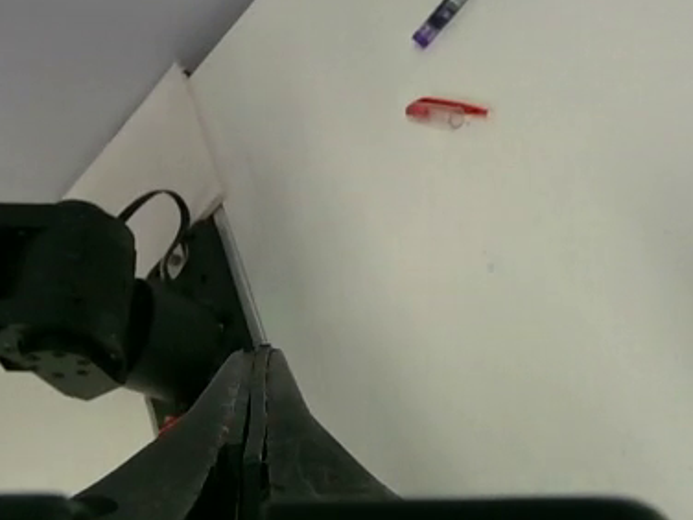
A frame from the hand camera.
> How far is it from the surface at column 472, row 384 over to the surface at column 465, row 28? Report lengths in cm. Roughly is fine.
20 centimeters
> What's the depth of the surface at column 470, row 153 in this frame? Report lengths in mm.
362 millimeters
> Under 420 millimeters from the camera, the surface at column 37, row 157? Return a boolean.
False
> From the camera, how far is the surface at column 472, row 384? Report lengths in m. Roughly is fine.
0.31 meters
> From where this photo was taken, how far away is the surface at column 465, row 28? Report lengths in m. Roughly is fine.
0.40 meters
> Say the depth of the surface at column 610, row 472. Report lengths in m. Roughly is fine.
0.26 meters
